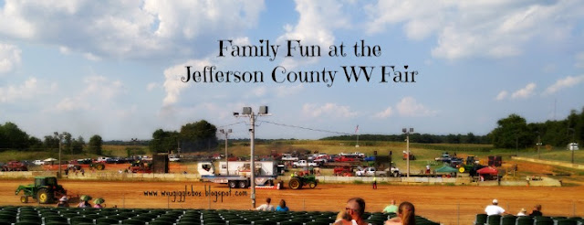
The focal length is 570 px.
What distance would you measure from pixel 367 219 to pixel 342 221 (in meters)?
10.4

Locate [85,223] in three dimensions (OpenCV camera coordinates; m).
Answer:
(-4.32, 2.32, 12.00)

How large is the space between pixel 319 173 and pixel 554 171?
1219 inches

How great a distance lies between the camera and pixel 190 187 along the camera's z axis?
172 ft

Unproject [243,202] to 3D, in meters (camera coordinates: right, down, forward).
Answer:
(-3.39, 6.24, 39.81)

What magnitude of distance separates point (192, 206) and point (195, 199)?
495cm

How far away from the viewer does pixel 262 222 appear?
1412 cm

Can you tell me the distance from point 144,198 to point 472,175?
35.7 m

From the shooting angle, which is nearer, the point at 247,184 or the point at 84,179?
the point at 247,184

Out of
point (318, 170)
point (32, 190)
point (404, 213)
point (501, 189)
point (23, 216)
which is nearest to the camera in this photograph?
point (404, 213)

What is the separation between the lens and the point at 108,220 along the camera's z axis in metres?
13.7

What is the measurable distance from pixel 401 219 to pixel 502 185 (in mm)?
50543

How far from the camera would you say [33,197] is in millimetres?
39406

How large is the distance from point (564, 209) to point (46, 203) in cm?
3354

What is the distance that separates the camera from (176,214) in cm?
1802

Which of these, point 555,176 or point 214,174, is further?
point 555,176

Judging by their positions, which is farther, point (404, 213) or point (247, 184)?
point (247, 184)

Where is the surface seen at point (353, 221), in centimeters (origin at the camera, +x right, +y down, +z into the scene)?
(66, 117, 616)

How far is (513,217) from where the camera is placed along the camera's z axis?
57.7ft

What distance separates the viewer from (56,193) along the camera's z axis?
39688 mm

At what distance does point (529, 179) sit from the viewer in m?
55.3

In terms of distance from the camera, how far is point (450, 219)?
101 feet

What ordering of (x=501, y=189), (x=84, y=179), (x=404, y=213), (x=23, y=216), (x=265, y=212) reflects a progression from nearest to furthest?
(x=404, y=213)
(x=23, y=216)
(x=265, y=212)
(x=501, y=189)
(x=84, y=179)
